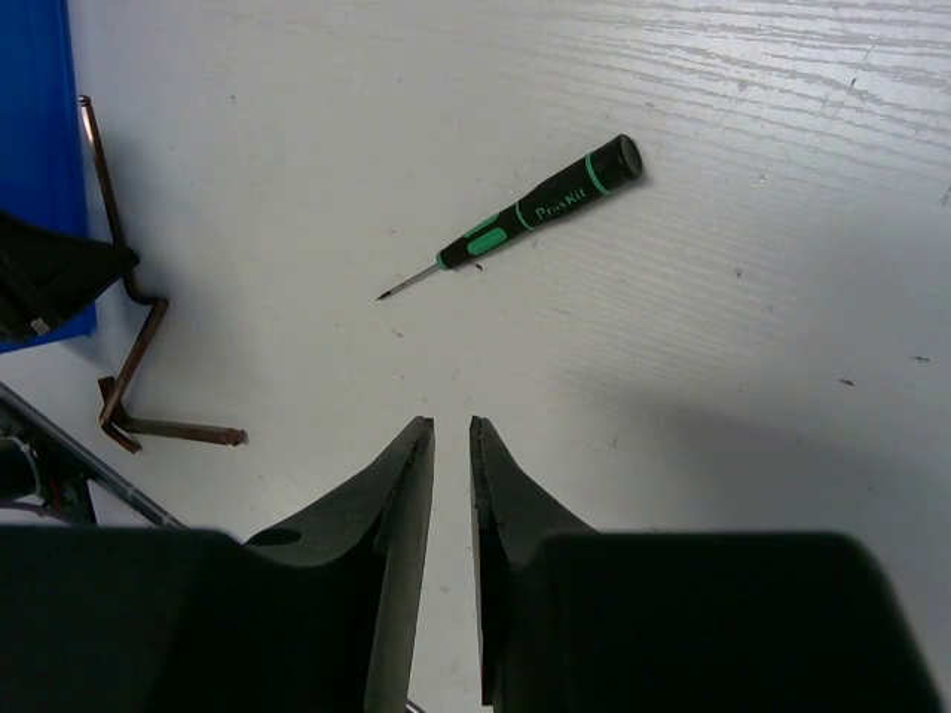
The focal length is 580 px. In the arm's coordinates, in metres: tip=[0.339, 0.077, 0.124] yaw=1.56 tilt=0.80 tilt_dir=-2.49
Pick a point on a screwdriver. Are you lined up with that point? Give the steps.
Screwdriver: pixel (612, 164)
Where the gripper would land if it went straight down: (606, 341)
Gap right in the picture ~ 0.004 m
Gap up in the picture ~ 0.069 m
Picture right, in the arm's axes = (cos(yaw), sin(yaw)) = (cos(1.56), sin(1.56)) = (0.011, 1.000)
Picture up, in the arm's axes = (-sin(yaw), cos(yaw)) = (-1.000, 0.011)
Move = gap right * picture right + gap up * picture up = 0.004 * (0.011, 1.000) + 0.069 * (-1.000, 0.011) = (-0.069, 0.005) m
Target = tip + move = (0.339, 0.077) + (-0.069, 0.005) = (0.270, 0.082) m
Length of the move = sqrt((-0.069)**2 + 0.005**2) = 0.069 m
Lined up (within 0.02 m)? 0.069 >= 0.02, so no
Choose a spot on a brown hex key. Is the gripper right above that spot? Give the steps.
Brown hex key: pixel (116, 422)
Where the gripper would land if it went straight down: (606, 341)
Gap right in the picture ~ -0.414 m
Gap up in the picture ~ -0.127 m
Picture right, in the arm's axes = (cos(yaw), sin(yaw)) = (cos(1.56), sin(1.56)) = (0.011, 1.000)
Picture up, in the arm's axes = (-sin(yaw), cos(yaw)) = (-1.000, 0.011)
Move = gap right * picture right + gap up * picture up = -0.414 * (0.011, 1.000) + (-0.127) * (-1.000, 0.011) = (0.122, -0.415) m
Target = tip + move = (0.339, 0.077) + (0.122, -0.415) = (0.461, -0.338) m
Length of the move = sqrt(0.122**2 + (-0.415)**2) = 0.433 m
Lined up (within 0.02 m)? 0.433 >= 0.02, so no
